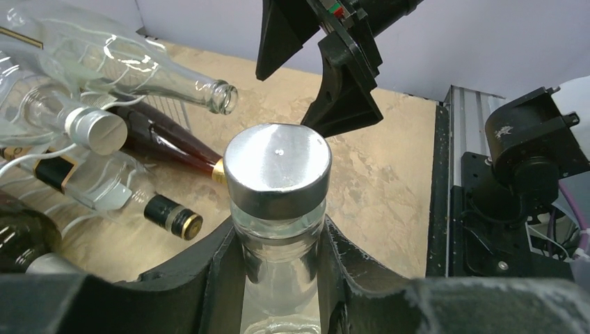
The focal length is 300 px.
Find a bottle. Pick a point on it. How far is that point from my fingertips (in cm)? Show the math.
Where the fingertips would meet: at (284, 218), depth ≈ 14.8 cm
Bottle: at (115, 62), depth ≈ 29.4 cm
Ahead = object depth − fingertip depth = 29.4 − 14.8 = 14.6 cm
Right of the fingertips ≈ -17.4 cm
Down from the fingertips ≈ -12.9 cm
Straight-line distance = √(ahead² + right² + down²) = √(14.6² + (-17.4)² + (-12.9)²) = 26.1 cm
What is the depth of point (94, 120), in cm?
22.3
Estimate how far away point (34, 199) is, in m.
0.347
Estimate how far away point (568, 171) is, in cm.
27.6
